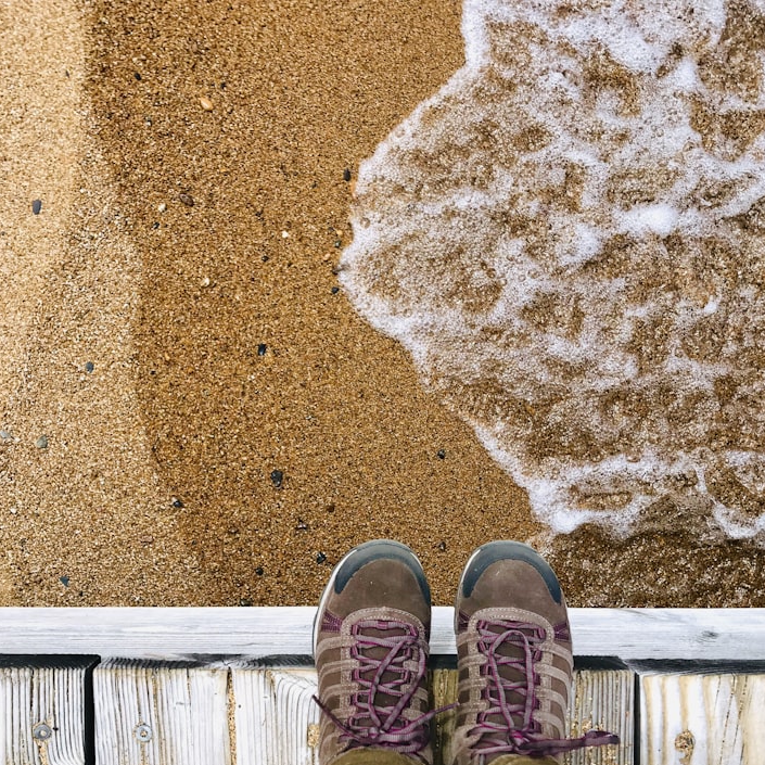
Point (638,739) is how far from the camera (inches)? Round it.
28 inches.
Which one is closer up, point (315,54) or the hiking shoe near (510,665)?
The hiking shoe near (510,665).
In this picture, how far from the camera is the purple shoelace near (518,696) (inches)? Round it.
30 inches.
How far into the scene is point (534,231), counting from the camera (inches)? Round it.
38 inches.
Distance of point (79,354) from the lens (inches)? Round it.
37 inches.
